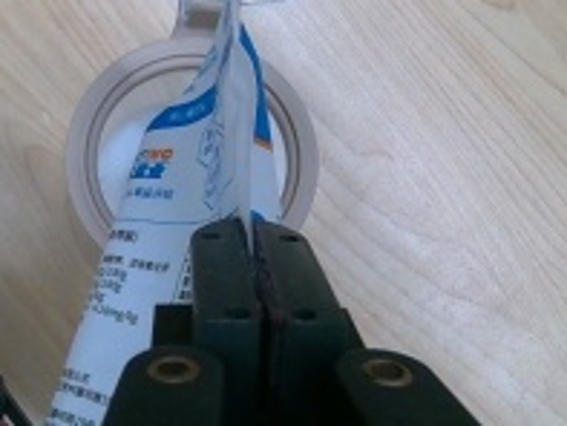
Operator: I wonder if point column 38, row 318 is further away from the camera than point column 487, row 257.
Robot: No.
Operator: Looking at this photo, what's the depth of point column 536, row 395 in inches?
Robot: 12.3
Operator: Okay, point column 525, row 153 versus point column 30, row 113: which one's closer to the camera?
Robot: point column 30, row 113
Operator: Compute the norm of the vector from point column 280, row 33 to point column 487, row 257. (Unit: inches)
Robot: 5.7
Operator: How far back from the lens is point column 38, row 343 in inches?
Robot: 10.4
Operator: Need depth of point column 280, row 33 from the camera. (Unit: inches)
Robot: 11.8
